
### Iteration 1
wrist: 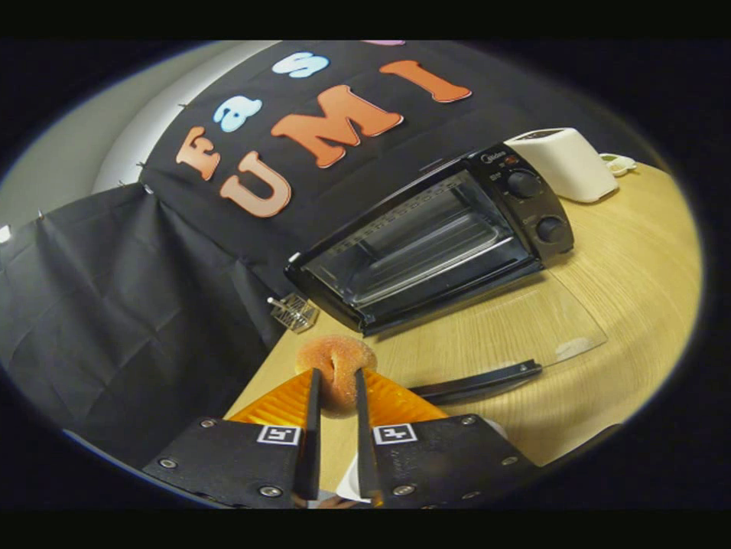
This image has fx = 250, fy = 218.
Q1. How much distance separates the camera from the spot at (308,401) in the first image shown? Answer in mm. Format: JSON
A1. {"value_mm": 100}


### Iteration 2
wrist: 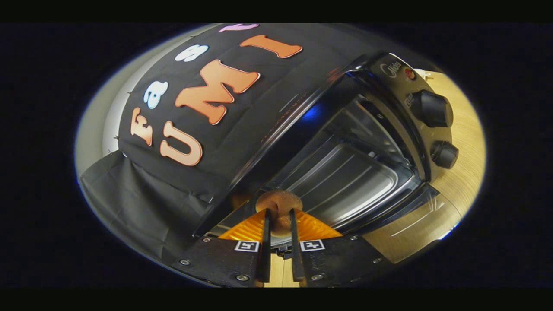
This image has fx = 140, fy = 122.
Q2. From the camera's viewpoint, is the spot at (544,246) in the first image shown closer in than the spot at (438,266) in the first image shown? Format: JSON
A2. {"value": true}

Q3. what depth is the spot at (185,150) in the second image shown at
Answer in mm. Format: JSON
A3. {"value_mm": 543}

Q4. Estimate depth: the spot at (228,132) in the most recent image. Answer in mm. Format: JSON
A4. {"value_mm": 536}

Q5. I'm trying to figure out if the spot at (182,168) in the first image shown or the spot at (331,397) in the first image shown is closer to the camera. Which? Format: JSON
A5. {"value": "spot at (331,397) in the first image shown"}

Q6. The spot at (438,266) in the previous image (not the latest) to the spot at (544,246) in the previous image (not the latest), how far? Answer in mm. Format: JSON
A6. {"value_mm": 152}

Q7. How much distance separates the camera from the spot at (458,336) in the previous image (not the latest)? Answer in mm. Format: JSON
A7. {"value_mm": 285}

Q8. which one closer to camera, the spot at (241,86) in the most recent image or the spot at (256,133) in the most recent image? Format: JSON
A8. {"value": "spot at (241,86) in the most recent image"}

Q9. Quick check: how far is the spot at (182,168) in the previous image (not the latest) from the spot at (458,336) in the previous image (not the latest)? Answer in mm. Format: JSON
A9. {"value_mm": 1102}

